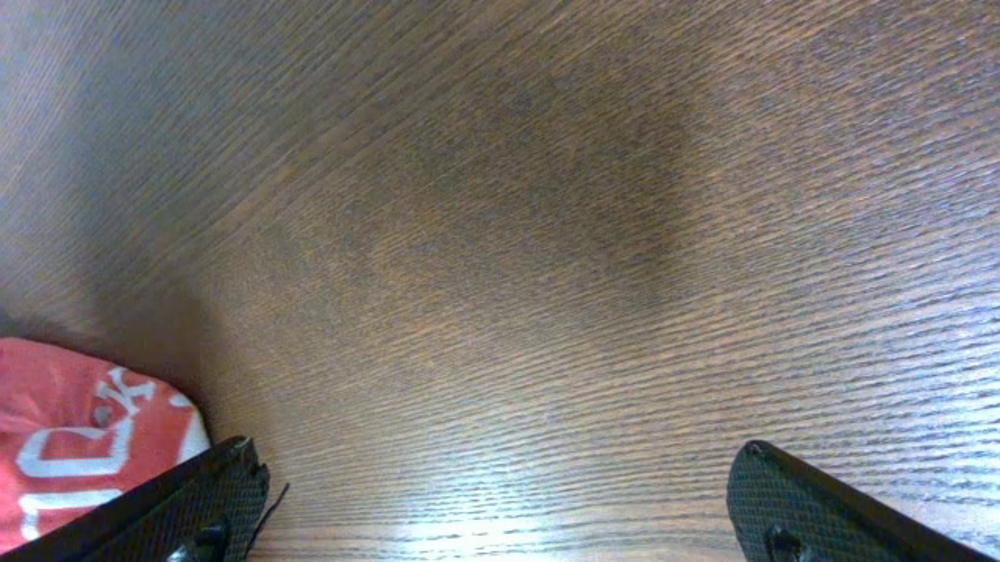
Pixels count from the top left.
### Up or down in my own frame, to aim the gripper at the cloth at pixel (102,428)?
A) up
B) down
B

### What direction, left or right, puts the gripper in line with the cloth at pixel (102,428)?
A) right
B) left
B

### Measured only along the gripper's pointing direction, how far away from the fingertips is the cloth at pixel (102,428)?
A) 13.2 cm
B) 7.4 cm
A

